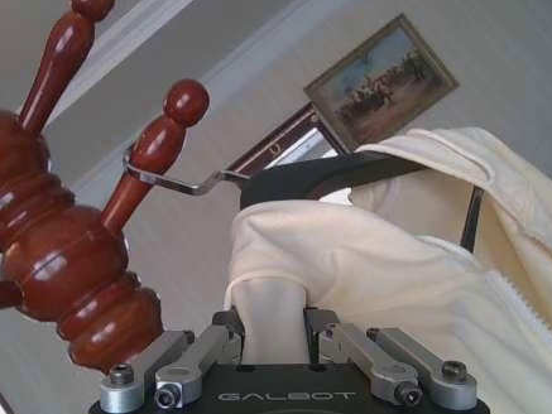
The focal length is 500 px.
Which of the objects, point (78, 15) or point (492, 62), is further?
point (492, 62)

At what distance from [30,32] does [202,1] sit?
893 mm

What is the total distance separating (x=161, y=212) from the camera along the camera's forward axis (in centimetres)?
349.0

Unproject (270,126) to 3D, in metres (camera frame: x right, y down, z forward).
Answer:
(-0.037, -0.550, 3.427)

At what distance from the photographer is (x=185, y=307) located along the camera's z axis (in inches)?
136.54

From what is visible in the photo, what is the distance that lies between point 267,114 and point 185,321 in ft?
5.076

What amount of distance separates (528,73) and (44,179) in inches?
139.39

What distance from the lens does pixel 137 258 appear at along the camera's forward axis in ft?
11.274

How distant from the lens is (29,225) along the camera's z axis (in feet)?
1.052

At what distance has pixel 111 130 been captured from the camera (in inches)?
124.01

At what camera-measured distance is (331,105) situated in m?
3.370

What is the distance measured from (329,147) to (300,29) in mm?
847

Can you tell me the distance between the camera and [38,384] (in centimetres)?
356.3

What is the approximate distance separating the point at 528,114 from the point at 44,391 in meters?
3.869

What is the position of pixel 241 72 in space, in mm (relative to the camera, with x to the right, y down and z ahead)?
(-239, -934, 3448)

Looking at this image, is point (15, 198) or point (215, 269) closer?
point (15, 198)

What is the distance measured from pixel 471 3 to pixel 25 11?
8.932ft

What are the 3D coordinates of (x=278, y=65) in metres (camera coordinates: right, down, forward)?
(0.015, -0.976, 3.426)

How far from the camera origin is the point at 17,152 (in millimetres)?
323

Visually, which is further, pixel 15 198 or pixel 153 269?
pixel 153 269

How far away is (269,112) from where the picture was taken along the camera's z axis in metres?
3.429
